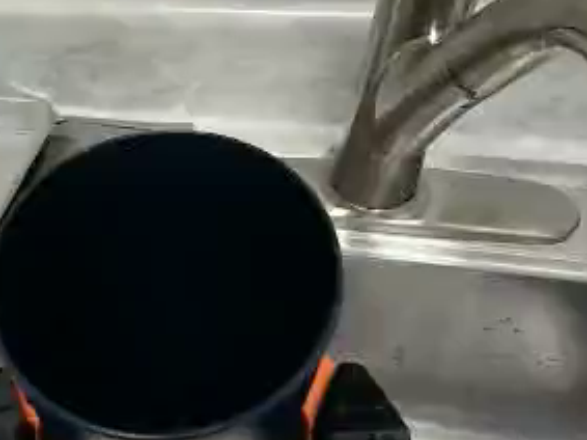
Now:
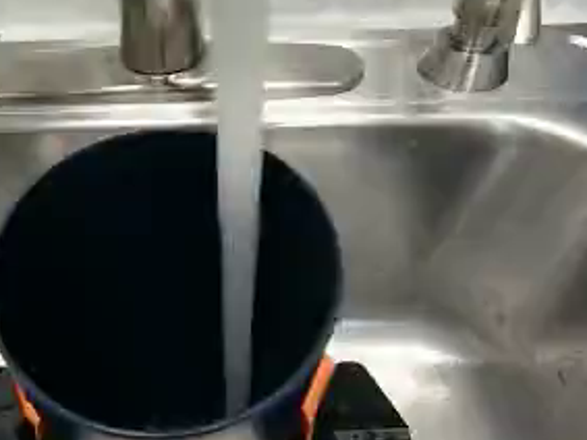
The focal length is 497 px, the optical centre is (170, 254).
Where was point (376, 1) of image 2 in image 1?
[585, 133]
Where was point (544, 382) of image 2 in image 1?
out of view
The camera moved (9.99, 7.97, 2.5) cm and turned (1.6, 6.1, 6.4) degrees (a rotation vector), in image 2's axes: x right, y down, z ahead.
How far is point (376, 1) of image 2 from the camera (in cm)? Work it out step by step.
Match in image 1: (585, 133)
Lens distortion: small
Without the rotation = (585, 133) rotated by (-1.6, -6.1, -6.4) degrees = (486, 117)
Disparity in y = 117 − 1 = 116 px
Pixels from centre = 117 − 254 = -137 px
Depth = (focal length × move down − pixels from centre × move ahead) ÷ disparity = (497 × 7.97 − (-137) × 2.5) ÷ 116 = (3961.09 − (-342.5)) ÷ 116 = 4303.59 ÷ 116 = 37.1 cm
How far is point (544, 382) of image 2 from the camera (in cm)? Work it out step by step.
Match in image 1: out of view, so can't triangulate
Depth by eye ≈ 34.0 cm
